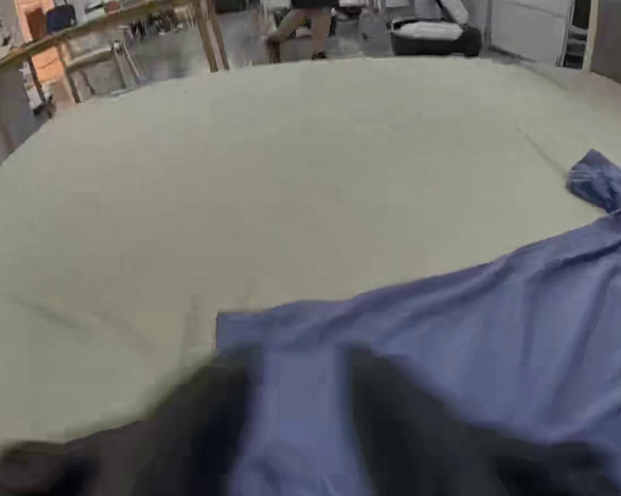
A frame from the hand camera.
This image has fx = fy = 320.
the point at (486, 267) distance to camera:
274 millimeters
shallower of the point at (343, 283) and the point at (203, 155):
The point at (343, 283)
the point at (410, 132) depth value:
472 millimeters
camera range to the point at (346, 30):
3272 millimeters
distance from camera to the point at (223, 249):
324 millimeters
